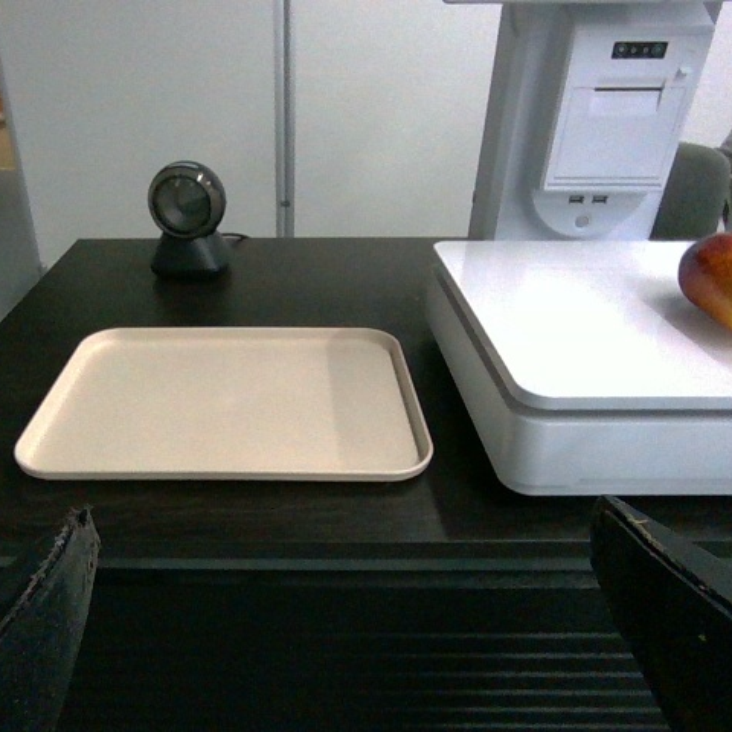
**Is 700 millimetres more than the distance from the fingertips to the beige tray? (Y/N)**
Y

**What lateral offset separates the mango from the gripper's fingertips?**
I need to move sideways to line up with the mango, and the move is 289 millimetres to the right.

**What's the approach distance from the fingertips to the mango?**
Counting only the direction the gripper points, the mango is ahead of the jaw tips by 321 millimetres.

